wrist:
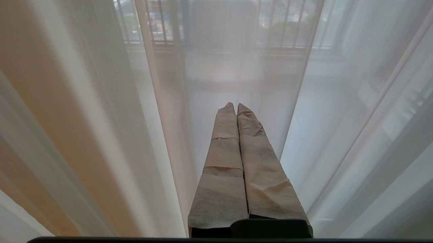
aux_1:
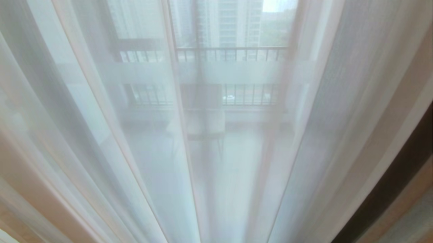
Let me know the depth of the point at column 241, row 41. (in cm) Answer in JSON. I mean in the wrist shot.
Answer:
{"result_cm": 28.5}
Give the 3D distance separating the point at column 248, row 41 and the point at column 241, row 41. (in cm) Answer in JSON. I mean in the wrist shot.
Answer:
{"result_cm": 1.0}
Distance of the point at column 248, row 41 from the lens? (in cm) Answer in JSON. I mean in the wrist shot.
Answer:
{"result_cm": 28.6}
